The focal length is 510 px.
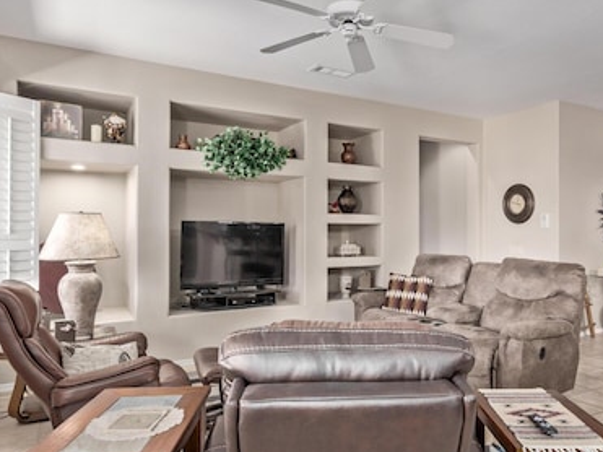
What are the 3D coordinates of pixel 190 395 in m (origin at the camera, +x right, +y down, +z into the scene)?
(-0.38, 0.60, 1.87)

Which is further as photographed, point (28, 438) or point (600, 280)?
point (600, 280)

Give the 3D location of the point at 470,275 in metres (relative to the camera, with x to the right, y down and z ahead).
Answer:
(1.56, 0.45, 4.51)

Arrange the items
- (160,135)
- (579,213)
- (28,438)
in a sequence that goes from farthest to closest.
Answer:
(579,213)
(160,135)
(28,438)

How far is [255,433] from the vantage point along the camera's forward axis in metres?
1.13

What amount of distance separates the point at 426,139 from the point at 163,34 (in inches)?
130

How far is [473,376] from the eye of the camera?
355 centimetres

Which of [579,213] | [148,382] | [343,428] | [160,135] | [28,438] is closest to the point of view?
[343,428]

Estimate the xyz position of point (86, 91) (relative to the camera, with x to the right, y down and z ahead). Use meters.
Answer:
(-1.72, -1.09, 4.40)

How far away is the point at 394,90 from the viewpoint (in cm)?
511

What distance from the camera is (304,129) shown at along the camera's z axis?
5209 millimetres

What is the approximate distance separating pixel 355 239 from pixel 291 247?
40.1 inches

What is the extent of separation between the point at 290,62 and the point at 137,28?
122 centimetres

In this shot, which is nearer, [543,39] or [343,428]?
[343,428]

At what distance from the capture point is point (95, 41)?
4.10 meters

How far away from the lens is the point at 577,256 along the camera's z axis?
18.1ft

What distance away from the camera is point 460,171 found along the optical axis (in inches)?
262

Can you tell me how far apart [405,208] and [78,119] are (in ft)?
11.0

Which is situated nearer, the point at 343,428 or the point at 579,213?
the point at 343,428

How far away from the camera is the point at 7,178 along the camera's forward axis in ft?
12.4

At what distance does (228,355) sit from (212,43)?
10.9 feet

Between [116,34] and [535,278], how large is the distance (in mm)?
3724

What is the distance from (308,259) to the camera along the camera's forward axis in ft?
17.0
